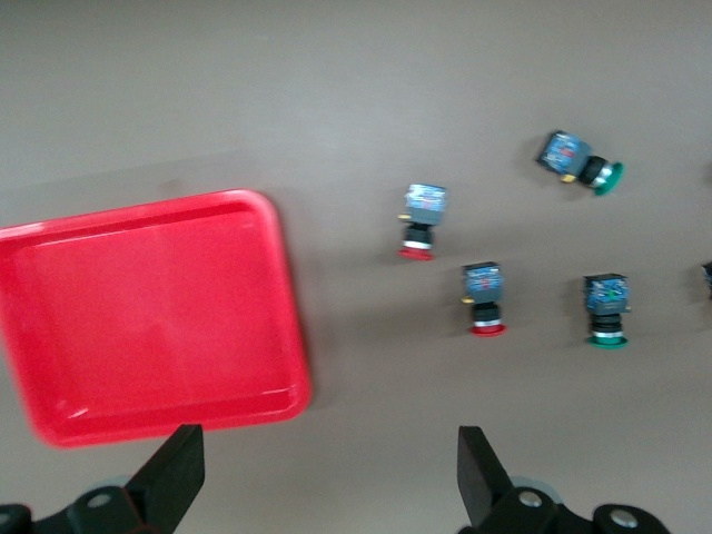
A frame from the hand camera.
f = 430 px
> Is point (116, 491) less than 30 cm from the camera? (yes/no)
Yes.
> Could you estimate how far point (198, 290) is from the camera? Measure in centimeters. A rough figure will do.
49 cm.
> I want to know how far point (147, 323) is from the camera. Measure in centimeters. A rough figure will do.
50 cm.
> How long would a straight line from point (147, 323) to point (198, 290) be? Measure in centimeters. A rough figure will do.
7 cm.
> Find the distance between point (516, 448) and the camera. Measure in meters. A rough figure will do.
0.52 m.
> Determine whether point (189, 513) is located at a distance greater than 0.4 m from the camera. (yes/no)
Yes.
